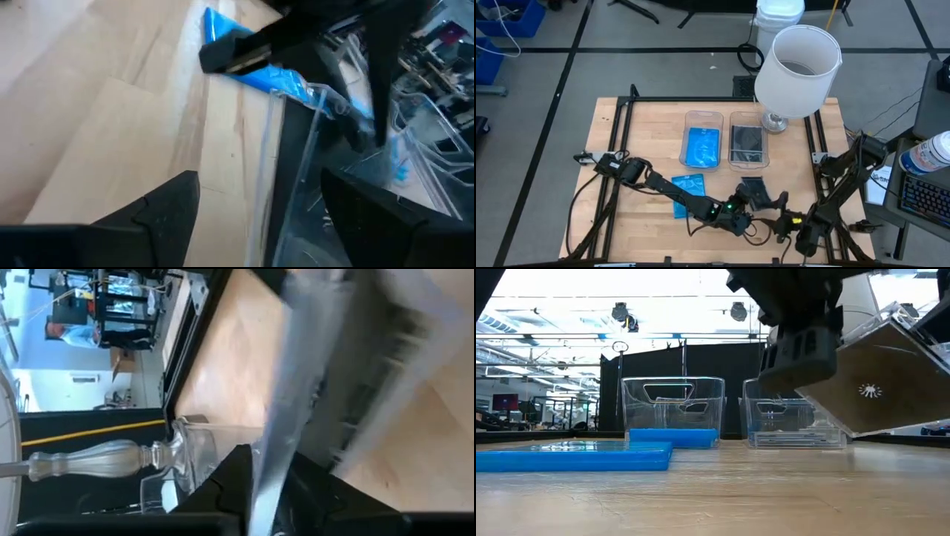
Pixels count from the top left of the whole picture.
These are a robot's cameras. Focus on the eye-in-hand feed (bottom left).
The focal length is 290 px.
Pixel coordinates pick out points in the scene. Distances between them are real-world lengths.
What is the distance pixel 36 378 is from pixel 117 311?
1.231 metres

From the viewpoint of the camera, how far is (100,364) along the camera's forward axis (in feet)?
10.520

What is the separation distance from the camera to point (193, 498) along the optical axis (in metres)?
0.065

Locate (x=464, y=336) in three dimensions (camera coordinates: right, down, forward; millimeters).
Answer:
(108, -32, 137)

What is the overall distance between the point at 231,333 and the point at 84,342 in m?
2.694

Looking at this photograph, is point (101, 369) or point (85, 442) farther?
point (101, 369)

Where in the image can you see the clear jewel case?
[279, 441]

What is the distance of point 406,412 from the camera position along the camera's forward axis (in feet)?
0.540

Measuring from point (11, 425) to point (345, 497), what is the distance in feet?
1.625

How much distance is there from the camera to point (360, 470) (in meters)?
0.195

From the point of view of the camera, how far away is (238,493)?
6.7 centimetres

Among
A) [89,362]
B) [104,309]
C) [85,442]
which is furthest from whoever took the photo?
[89,362]

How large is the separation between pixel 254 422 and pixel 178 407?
0.304 metres

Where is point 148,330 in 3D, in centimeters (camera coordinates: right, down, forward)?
(-89.9, -72.9, 286.9)

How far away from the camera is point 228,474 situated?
0.254 feet

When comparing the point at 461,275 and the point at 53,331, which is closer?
the point at 461,275

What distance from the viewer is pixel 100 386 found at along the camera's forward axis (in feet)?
10.866

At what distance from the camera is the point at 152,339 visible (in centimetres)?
291.9
